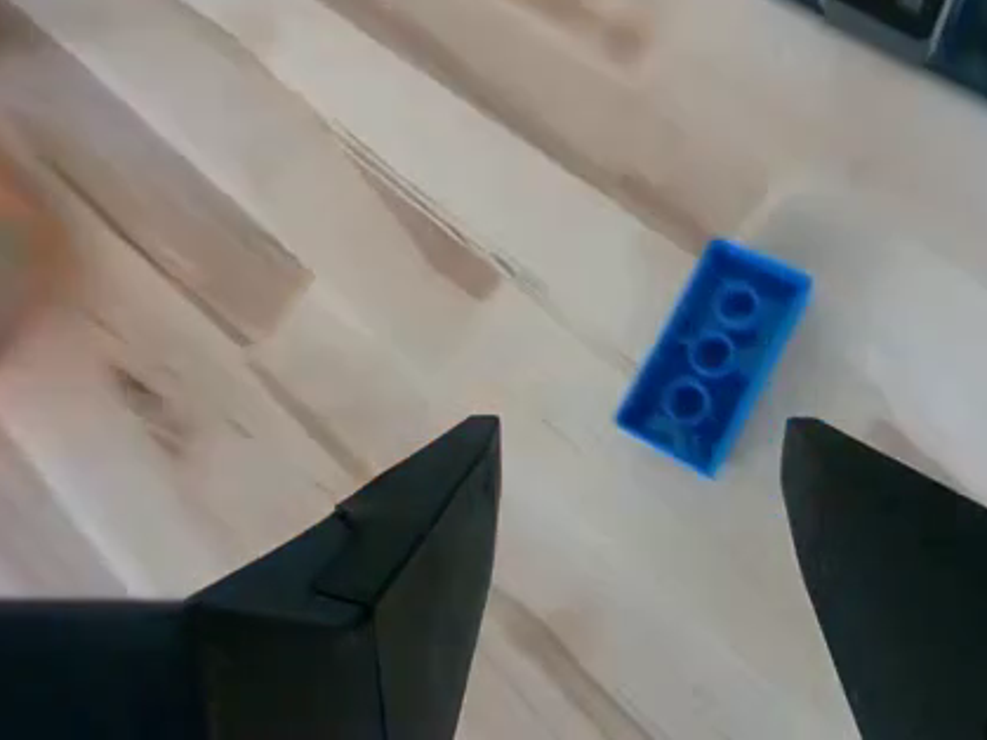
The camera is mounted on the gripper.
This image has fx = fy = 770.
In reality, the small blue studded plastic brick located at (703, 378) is 0.03 m wide.
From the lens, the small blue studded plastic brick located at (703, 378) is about 0.22 m away.
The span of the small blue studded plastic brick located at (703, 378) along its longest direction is 0.06 m.
